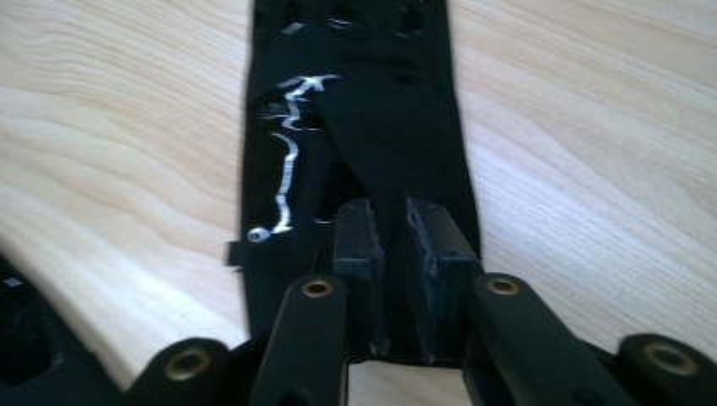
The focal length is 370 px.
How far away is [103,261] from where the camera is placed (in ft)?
0.554

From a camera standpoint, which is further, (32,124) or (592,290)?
(32,124)

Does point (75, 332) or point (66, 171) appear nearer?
point (75, 332)

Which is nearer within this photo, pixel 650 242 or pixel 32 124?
pixel 650 242

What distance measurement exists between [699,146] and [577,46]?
0.063 metres

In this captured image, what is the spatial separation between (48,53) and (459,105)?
9.22 inches

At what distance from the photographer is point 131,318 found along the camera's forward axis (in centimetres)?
15.9

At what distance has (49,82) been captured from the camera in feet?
0.675

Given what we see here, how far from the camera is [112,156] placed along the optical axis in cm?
18.5

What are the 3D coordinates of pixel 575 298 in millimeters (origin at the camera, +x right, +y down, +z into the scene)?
(82, 36, 137)

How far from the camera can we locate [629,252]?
0.455 feet

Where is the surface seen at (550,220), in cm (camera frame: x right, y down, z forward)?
(7.7, 0.7, 14.6)

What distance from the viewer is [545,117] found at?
0.516ft

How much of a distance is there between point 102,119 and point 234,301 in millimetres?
125

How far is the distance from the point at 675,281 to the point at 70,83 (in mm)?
301

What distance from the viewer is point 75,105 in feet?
0.649

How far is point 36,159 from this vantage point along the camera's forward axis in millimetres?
191

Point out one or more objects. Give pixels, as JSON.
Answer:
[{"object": "folded black glove", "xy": [359, 127]}]
